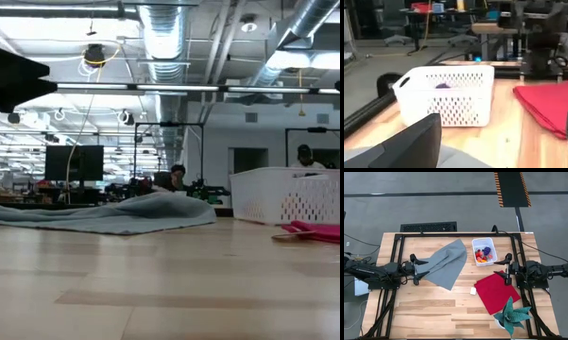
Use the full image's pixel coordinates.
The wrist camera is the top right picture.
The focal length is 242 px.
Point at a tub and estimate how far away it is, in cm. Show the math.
Location: (448, 96)
Endpoints: (395, 96), (491, 96)
Size in pixels = 491 - 395 = 96 px
True size: about 18.1 cm
Distance from the camera = focal length * true size / size in pixels = 242 * 18.1 / 96 = 45.6 cm
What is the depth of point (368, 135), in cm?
46.1
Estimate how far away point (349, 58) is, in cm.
420.8
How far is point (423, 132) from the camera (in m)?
0.083
